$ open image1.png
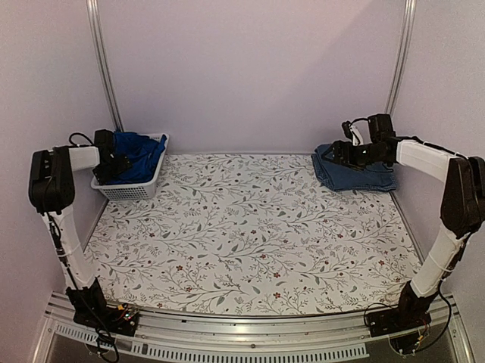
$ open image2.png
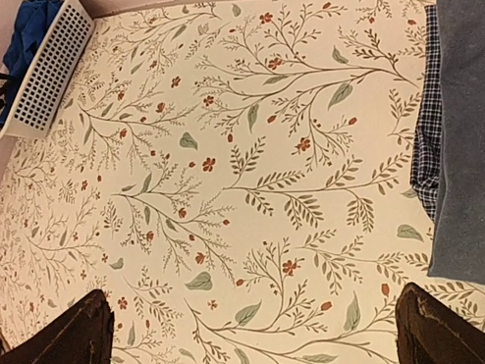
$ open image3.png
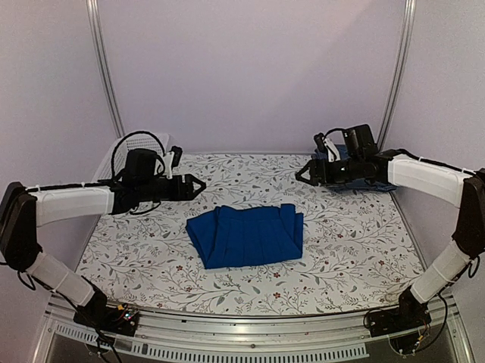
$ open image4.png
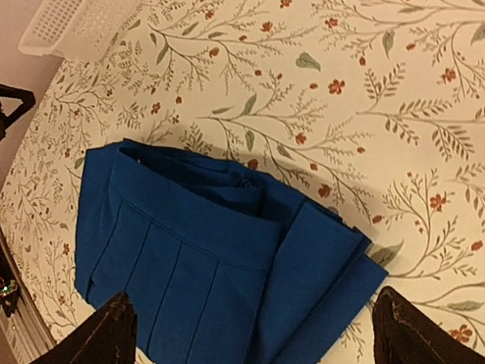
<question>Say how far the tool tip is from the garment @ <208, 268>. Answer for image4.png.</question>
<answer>About 6.7 inches from the garment @ <208, 268>.</answer>
